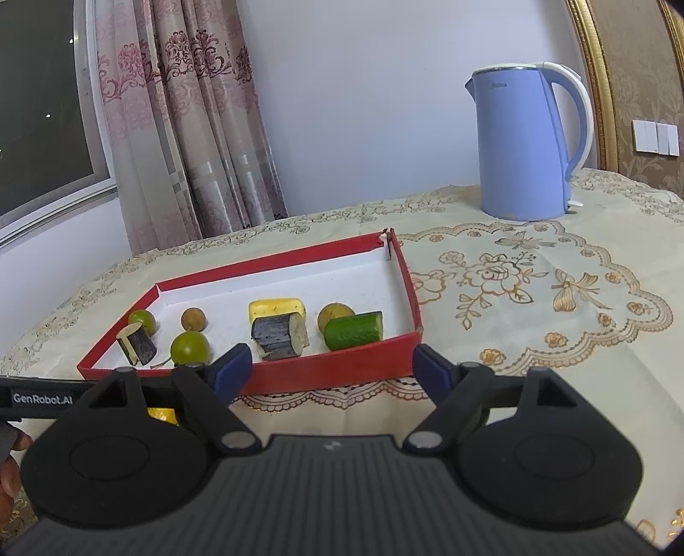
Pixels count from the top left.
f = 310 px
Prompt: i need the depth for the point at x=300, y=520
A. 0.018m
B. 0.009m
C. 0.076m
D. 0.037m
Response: D

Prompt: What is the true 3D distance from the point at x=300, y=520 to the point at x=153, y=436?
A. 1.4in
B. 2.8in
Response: A

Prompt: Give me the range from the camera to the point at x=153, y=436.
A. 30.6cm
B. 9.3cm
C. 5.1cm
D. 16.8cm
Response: C

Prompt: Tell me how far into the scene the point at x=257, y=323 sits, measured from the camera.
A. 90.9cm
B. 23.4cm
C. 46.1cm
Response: B

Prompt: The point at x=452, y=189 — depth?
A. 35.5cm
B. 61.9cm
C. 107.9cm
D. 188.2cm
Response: B

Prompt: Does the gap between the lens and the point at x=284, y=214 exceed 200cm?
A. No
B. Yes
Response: A

